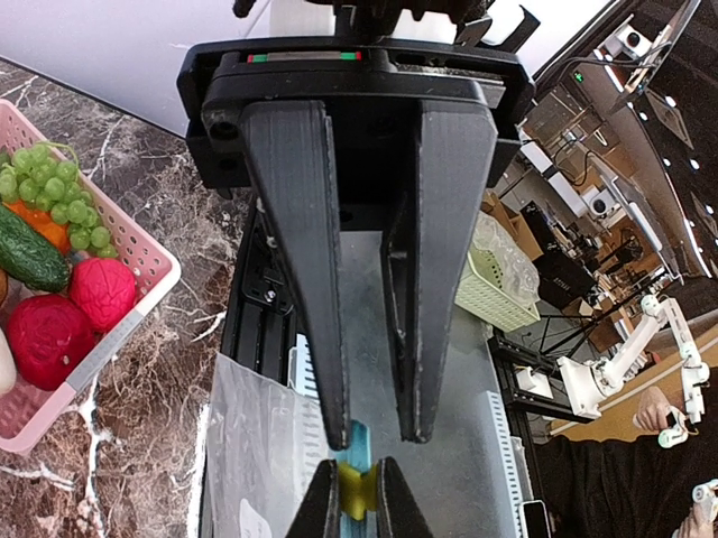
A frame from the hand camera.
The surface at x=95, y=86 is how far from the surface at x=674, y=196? 531.4 cm
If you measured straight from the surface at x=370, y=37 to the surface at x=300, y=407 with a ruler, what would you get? 36.8 cm
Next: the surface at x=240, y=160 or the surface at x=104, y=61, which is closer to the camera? the surface at x=240, y=160
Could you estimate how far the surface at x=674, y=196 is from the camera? 344.9 cm
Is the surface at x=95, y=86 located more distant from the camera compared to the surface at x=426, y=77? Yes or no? yes
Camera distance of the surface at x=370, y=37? 9.1 cm
